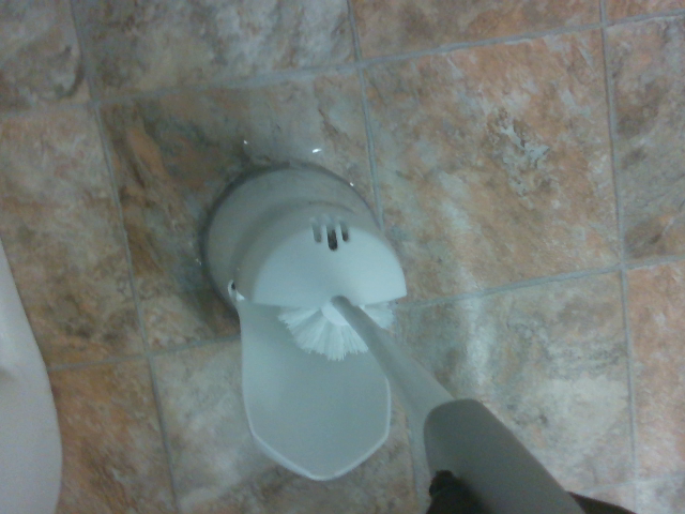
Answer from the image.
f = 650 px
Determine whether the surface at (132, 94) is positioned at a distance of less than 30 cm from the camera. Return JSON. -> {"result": false}
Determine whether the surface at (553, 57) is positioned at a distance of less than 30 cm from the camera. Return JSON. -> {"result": false}
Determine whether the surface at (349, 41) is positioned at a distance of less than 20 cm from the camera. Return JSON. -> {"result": false}
